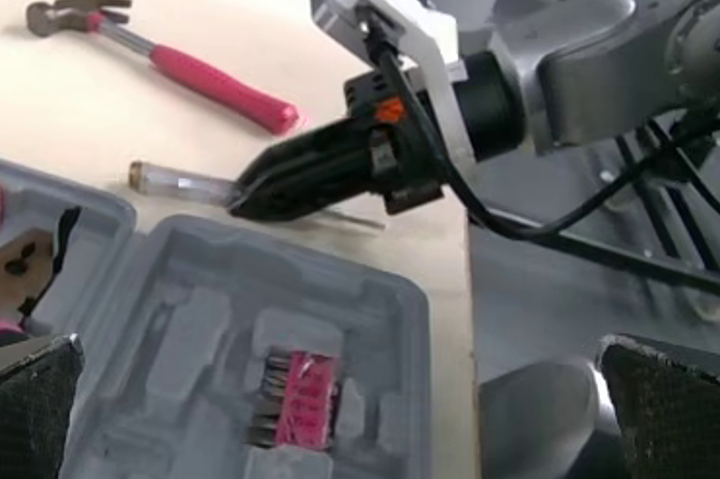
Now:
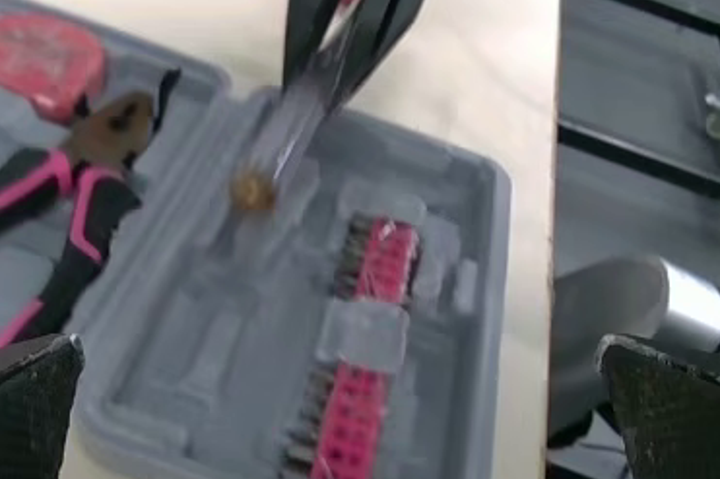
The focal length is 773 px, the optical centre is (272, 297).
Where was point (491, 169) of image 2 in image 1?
[407, 289]
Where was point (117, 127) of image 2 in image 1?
[14, 270]
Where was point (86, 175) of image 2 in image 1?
out of view
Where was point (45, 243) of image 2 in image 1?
out of view
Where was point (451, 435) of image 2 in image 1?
out of view
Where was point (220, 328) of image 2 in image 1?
out of view
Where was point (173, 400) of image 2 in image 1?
out of view
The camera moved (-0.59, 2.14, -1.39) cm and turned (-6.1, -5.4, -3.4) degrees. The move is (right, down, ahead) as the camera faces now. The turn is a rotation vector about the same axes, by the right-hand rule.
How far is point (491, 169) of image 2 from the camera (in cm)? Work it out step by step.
In image 1: (407, 289)
Lens distortion: small
Corrected for the turn = (407, 289) rotated by (6.1, 5.4, 3.4) degrees = (487, 216)
Disparity in y = 216 - 169 = 47 px
Pixels from centre = 216 - 297 = -81 px
Depth = (focal length × move down - pixels from centre × move ahead) / disparity = (773 × 2.14 - (-81) × (-1.39)) / 47 = (1654.22 - 112.59) / 47 = 1541.63 / 47 = 32.8 cm
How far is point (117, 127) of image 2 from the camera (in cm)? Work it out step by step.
In image 1: (14, 270)
Lens distortion: small
Corrected for the turn = (14, 270) rotated by (6.1, 5.4, 3.4) degrees = (95, 176)
Disparity in y = 176 - 127 = 49 px
Pixels from centre = 176 - 297 = -121 px
Depth = (focal length × move down - pixels from centre × move ahead) / disparity = (773 × 2.14 - (-121) × (-1.39)) / 49 = (1654.22 - 168.19) / 49 = 1486.03 / 49 = 30.3 cm
